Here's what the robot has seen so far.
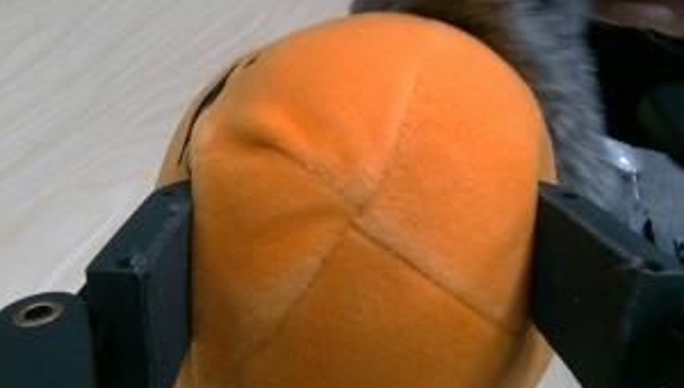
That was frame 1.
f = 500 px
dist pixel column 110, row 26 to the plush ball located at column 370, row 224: 33.3 centimeters
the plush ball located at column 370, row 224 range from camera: 8.1 centimeters
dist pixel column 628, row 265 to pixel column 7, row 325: 8.3 centimeters
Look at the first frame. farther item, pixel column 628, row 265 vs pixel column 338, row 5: pixel column 338, row 5
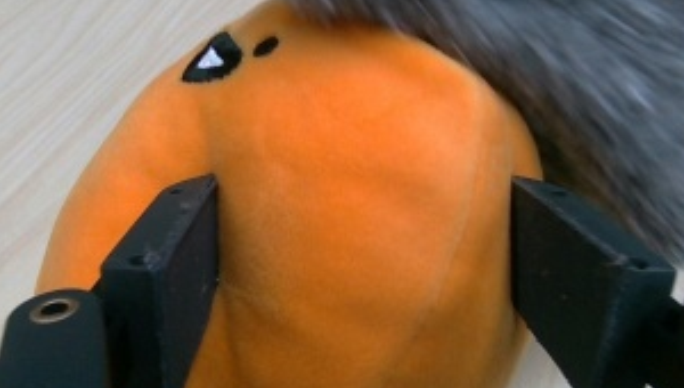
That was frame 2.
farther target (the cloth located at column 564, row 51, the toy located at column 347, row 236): the cloth
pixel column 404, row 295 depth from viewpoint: 9.5 centimeters
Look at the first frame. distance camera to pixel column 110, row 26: 34.0 centimeters
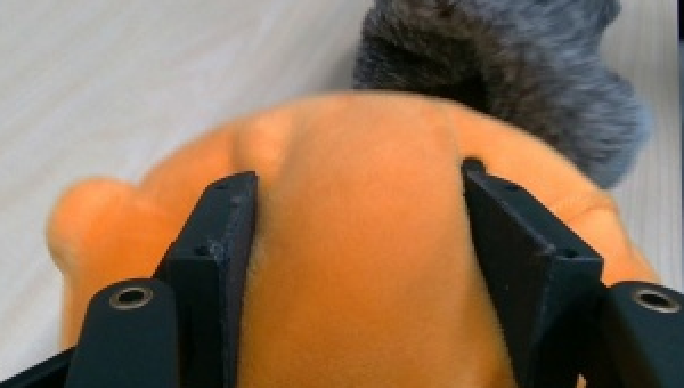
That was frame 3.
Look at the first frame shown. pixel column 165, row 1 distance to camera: 38.3 centimeters
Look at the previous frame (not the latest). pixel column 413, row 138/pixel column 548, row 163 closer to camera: pixel column 413, row 138
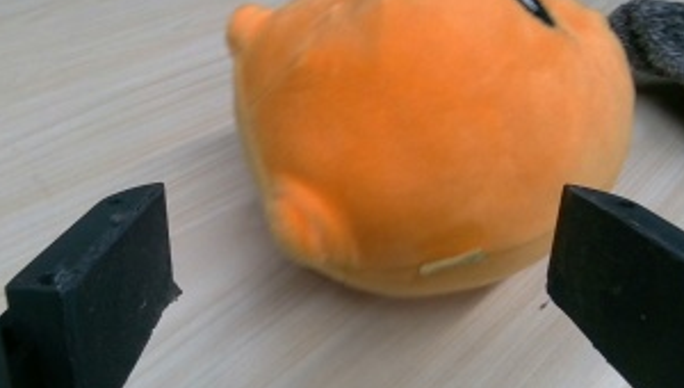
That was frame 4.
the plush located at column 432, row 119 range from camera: 13.7 centimeters
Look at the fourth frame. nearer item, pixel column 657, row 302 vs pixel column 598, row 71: pixel column 657, row 302
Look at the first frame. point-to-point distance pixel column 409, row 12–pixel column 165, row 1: 31.3 centimeters
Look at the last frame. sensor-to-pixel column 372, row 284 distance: 15.7 centimeters
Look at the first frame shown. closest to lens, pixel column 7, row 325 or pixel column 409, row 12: pixel column 7, row 325
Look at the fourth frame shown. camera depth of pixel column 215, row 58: 30.6 centimeters
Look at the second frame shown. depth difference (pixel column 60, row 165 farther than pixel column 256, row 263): 14.1 centimeters
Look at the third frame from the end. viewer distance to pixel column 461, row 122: 10.1 centimeters
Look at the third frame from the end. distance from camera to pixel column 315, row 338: 8.2 centimeters
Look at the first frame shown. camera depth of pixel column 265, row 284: 8.2 centimeters
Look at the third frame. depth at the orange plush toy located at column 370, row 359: 8.4 centimeters
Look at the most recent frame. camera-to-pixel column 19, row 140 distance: 24.0 centimeters
